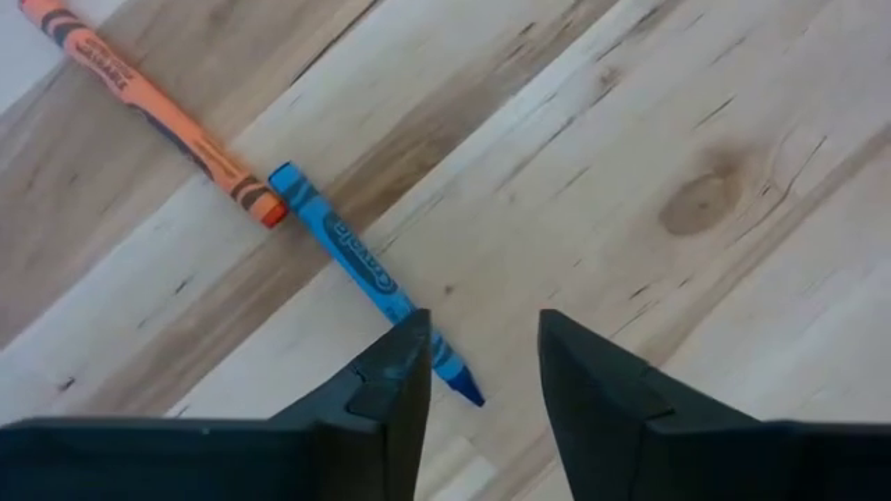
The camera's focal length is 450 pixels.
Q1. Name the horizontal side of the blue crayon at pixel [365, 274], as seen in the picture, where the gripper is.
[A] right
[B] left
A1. [A] right

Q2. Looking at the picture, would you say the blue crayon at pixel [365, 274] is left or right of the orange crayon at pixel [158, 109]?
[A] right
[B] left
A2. [A] right

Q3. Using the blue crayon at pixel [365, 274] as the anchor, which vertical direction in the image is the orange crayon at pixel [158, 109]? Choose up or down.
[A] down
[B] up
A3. [B] up

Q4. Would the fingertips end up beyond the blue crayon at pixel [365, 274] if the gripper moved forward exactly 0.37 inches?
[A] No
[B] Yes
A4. [A] No

